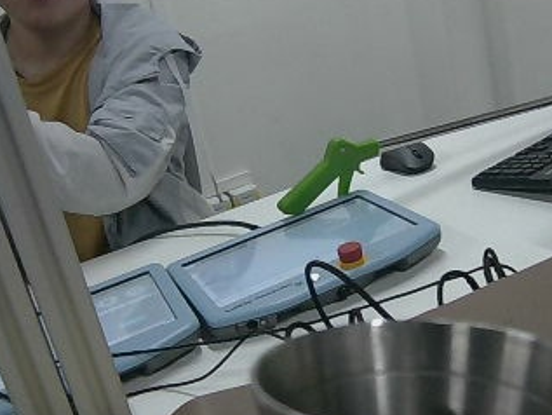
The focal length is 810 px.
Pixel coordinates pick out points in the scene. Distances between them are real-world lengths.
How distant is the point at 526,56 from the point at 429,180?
4.425 ft

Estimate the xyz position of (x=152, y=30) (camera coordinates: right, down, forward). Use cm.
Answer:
(-19.7, -28.3, 132.4)

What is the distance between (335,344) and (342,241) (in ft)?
2.546

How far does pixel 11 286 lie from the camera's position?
1.567 feet

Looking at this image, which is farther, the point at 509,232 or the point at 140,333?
the point at 509,232

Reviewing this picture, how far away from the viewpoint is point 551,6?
223.2 centimetres

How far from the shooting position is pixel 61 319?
0.492m

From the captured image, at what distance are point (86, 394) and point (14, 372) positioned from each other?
0.147ft

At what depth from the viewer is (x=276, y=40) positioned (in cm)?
258.8

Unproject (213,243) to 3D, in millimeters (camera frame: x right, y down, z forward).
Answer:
(-88, 51, 1155)

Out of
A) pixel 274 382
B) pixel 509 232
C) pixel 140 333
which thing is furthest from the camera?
pixel 509 232

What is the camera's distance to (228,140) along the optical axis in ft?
8.542

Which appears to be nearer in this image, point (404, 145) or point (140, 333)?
point (140, 333)

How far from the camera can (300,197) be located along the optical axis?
108.3 cm

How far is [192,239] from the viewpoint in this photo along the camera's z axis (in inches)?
46.83

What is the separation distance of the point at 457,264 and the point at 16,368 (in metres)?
0.557

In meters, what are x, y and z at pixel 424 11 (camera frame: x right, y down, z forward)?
(0.486, -0.643, 2.633)

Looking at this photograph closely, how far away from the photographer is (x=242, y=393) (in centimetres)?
56.9

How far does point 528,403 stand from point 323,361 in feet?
0.179

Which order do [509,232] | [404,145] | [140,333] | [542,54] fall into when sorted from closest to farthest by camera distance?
[140,333] < [509,232] < [404,145] < [542,54]

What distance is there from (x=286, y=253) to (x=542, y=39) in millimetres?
1601

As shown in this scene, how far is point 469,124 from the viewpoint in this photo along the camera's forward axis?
1.226 metres
